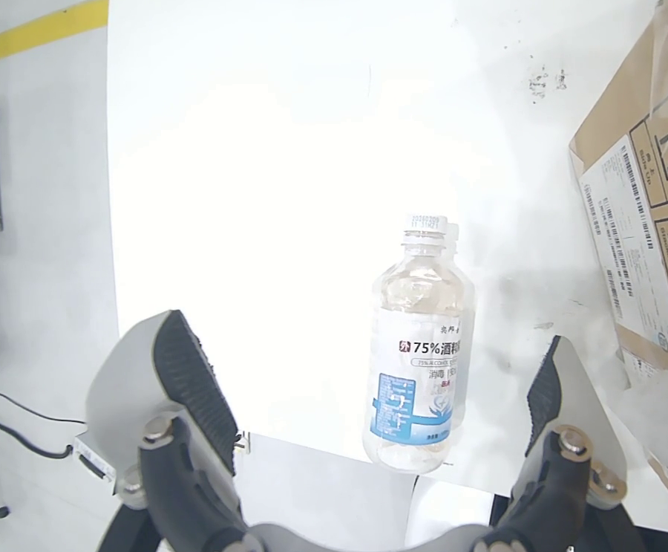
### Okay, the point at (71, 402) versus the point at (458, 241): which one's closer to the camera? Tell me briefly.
It looks like the point at (458, 241) is nearer.

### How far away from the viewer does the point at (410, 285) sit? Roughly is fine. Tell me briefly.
Close to 229 mm.

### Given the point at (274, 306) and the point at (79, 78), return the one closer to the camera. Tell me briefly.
The point at (274, 306) sits closer.

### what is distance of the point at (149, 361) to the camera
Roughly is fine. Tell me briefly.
Approximately 97 mm.

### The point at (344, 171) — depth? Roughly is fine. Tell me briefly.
300 mm or so.

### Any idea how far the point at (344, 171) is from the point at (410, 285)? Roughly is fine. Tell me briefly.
I'd say 122 mm.

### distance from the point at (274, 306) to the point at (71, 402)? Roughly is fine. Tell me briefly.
Somewhere around 1527 mm.

